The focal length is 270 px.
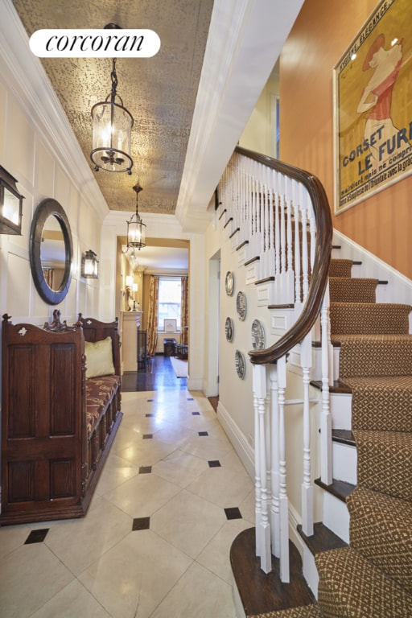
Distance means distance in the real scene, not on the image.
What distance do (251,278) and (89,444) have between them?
6.35 ft

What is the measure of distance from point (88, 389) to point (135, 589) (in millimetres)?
1849

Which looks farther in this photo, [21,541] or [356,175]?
[356,175]

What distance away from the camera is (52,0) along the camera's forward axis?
1518mm

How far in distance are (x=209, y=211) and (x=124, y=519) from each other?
3.74m

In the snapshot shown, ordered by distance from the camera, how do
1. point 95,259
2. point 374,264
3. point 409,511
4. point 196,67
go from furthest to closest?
point 95,259
point 374,264
point 196,67
point 409,511

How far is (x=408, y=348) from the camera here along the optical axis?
1.69 m

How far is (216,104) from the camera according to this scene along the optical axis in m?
1.95

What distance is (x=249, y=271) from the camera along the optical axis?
8.27 ft

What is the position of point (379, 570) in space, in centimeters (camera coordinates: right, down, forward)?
(62, 93, 98)

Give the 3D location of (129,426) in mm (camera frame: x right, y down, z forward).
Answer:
(-976, 1486, 3461)

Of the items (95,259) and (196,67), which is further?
(95,259)

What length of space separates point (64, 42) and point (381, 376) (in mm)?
2470

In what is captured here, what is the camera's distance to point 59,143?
2652mm

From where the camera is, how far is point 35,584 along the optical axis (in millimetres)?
1391

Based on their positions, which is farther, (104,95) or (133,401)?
(133,401)

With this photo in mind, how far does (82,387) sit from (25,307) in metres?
0.80

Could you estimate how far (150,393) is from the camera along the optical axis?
4.91m

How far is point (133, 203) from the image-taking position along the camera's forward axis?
452cm

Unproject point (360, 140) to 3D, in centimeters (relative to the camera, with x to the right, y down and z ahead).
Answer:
(148, -161, 260)

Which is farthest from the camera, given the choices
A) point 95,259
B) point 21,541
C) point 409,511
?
point 95,259

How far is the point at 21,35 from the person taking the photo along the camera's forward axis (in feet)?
5.48

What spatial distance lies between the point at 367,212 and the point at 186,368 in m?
5.72
